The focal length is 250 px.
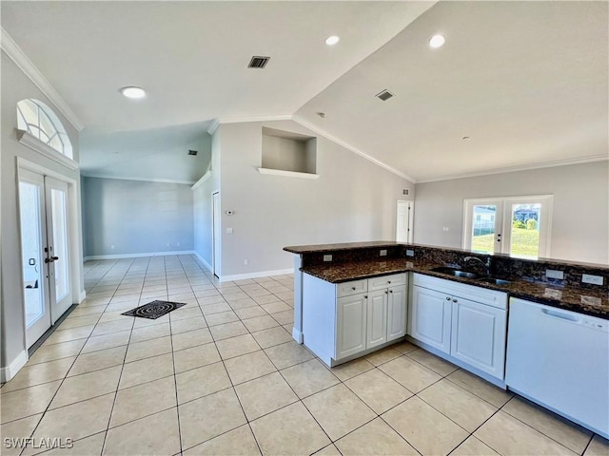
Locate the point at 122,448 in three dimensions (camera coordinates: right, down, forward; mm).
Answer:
(-1115, 1354, 1517)

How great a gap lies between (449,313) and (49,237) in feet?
15.5

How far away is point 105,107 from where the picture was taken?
343 centimetres

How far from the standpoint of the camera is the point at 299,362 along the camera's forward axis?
2.47 meters

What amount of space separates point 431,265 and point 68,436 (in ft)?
11.3

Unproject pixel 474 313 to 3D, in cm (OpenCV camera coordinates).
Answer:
(149, 75, 217)

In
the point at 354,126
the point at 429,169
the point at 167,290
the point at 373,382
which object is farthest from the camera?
the point at 429,169

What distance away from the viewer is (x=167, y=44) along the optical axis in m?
2.35

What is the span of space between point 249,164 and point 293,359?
423 cm

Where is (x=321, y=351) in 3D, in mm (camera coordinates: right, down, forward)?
(168, 1256, 2508)

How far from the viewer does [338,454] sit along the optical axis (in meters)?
1.50

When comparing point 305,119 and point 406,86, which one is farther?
point 305,119

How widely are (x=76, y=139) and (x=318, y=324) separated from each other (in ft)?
15.1

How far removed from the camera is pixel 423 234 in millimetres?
8711

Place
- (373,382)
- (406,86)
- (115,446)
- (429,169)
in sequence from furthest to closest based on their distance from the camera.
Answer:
1. (429,169)
2. (406,86)
3. (373,382)
4. (115,446)

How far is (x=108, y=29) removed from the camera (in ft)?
6.61

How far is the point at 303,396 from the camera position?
1.98 metres

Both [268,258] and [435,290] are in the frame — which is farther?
[268,258]

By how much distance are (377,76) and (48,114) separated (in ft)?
14.7

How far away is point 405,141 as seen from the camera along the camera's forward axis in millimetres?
5969

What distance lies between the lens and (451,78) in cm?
365

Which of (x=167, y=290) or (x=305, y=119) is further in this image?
(x=305, y=119)

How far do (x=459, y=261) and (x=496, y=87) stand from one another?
278 centimetres
